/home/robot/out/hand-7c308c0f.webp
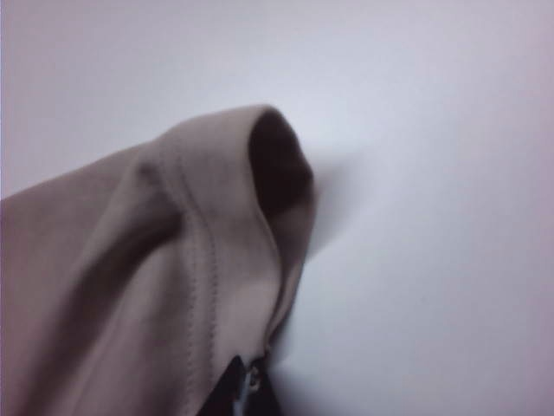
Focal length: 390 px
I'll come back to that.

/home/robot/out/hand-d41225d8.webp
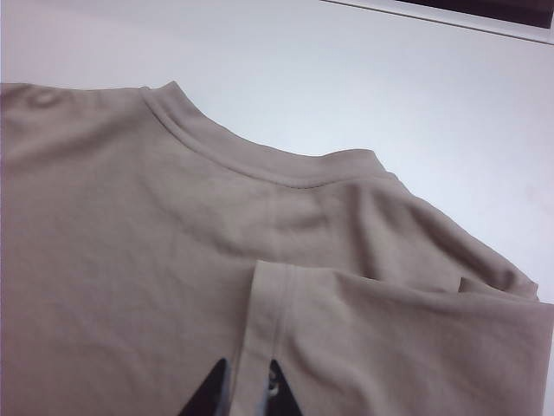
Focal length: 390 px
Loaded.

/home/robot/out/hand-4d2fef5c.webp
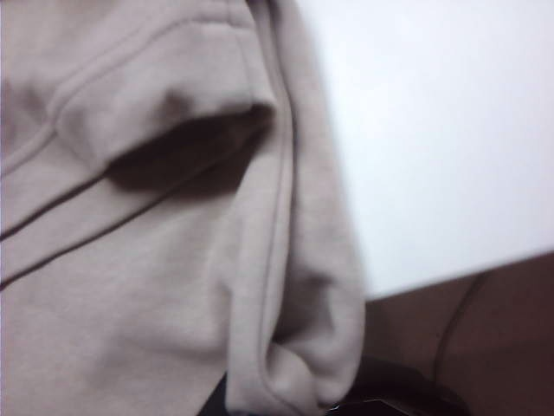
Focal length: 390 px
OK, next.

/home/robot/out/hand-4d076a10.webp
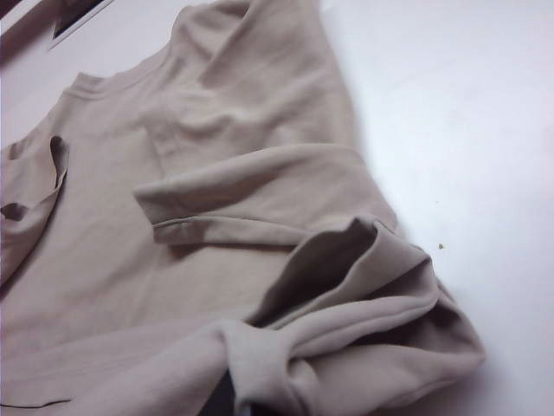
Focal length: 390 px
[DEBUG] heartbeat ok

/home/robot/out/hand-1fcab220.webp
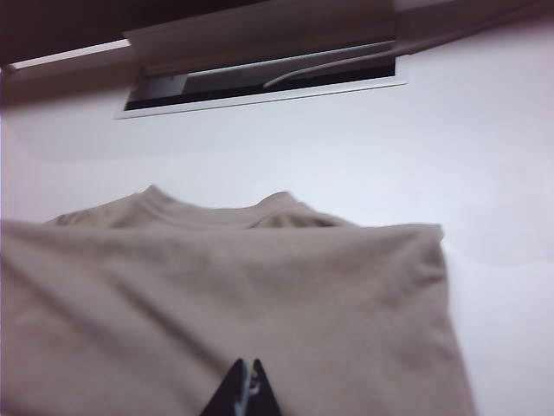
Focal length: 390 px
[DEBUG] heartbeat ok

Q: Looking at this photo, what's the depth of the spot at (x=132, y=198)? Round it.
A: 17in
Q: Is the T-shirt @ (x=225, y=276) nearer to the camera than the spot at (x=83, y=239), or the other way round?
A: The T-shirt @ (x=225, y=276)
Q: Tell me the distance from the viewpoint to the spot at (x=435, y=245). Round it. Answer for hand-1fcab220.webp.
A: 11in
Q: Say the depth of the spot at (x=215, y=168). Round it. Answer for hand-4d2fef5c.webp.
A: 4in
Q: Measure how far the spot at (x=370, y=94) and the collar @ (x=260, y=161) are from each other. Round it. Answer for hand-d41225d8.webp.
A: 4in
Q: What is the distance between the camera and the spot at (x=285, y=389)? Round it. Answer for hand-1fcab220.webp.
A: 11in
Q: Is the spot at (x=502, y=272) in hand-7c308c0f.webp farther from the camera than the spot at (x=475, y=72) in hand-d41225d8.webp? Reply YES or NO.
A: NO
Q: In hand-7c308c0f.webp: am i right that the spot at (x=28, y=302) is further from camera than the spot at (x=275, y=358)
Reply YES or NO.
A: YES
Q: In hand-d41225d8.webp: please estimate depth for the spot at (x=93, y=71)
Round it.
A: 13in
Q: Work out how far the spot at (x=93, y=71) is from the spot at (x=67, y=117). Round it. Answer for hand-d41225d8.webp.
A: 2in
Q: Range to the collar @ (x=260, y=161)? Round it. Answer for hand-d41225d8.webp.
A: 11in
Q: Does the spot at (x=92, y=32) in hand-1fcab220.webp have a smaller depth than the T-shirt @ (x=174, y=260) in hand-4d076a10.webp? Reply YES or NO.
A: NO
